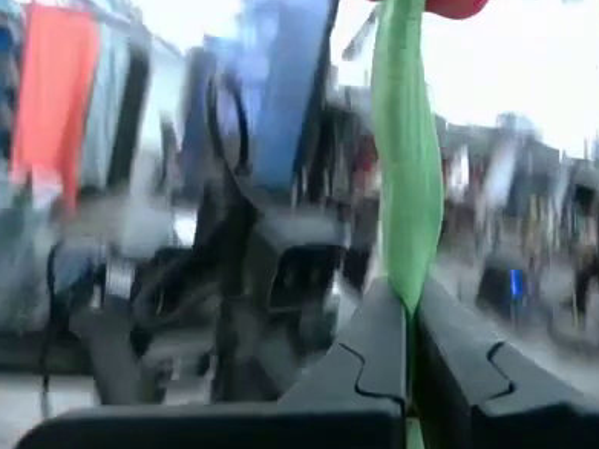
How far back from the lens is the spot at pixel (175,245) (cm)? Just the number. 38.4
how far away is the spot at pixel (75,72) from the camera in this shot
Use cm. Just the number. 375.4
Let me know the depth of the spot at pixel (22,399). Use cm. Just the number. 68.9
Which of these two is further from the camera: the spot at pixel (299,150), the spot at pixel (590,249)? spot at pixel (590,249)
